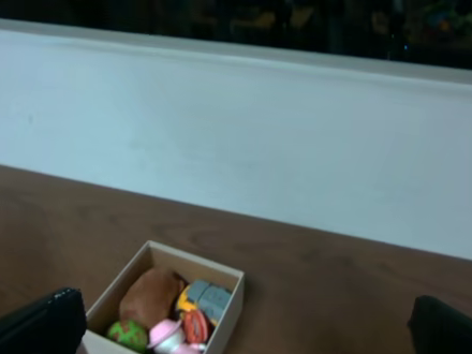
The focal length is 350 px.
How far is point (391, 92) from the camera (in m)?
0.592
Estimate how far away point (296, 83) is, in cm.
62.3
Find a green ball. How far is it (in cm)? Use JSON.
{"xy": [127, 333], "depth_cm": 52.5}
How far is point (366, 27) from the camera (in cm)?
139.3
